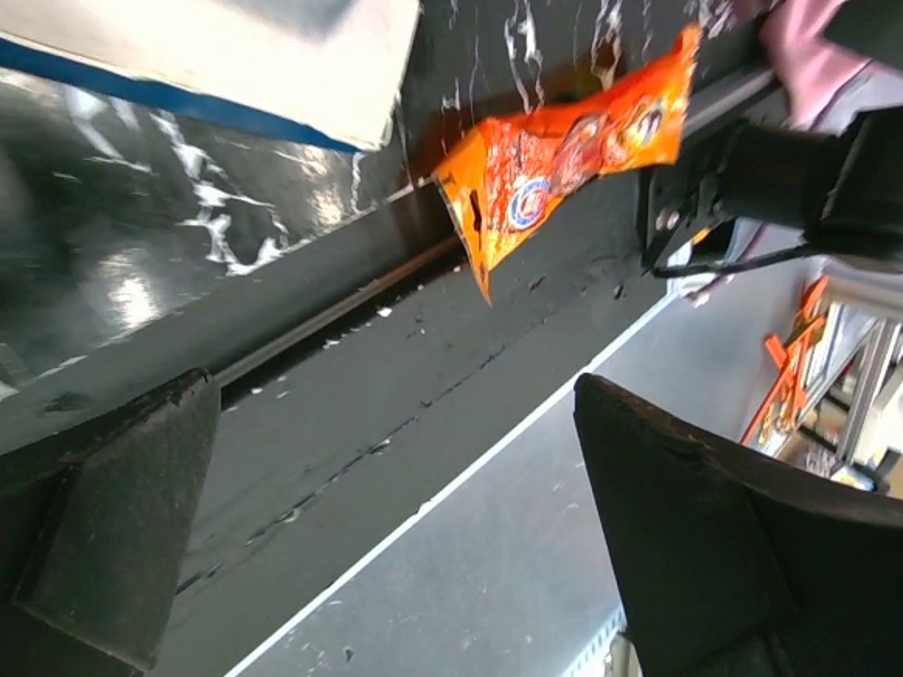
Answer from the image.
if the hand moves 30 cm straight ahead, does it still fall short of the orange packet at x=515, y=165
No
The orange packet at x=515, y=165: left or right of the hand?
Right
